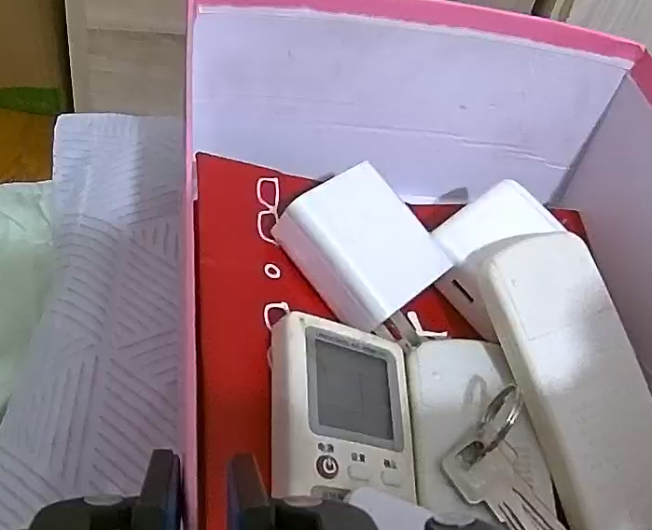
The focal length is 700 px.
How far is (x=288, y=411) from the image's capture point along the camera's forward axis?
0.735 ft

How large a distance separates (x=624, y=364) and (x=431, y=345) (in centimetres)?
8.0

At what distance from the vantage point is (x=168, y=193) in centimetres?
32.5

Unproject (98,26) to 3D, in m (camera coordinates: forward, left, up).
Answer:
(0.648, 0.220, 0.244)

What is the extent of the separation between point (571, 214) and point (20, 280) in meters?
0.518

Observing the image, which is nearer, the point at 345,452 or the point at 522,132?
the point at 345,452

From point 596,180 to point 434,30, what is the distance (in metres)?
0.120

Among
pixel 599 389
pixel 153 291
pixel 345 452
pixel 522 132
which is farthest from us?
pixel 522 132

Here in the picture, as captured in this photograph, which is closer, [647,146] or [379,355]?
[379,355]

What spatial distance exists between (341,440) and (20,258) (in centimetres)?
53.1

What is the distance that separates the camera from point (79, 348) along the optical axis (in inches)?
10.36

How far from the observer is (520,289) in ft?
0.864

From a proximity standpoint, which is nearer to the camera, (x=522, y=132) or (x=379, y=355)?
(x=379, y=355)

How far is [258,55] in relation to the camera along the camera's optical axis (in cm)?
27.8

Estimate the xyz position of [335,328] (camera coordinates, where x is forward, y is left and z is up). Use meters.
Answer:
(0.253, -0.004, -0.023)

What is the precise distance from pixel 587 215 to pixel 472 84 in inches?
3.80

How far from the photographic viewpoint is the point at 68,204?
0.316 metres

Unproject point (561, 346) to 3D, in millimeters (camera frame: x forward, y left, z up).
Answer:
(257, -92, -30)

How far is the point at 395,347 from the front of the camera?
0.870 ft

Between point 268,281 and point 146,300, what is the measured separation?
53 mm

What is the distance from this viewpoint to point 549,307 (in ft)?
0.862

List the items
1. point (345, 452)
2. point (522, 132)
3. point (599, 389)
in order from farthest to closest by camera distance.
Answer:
1. point (522, 132)
2. point (599, 389)
3. point (345, 452)

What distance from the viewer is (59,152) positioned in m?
0.344
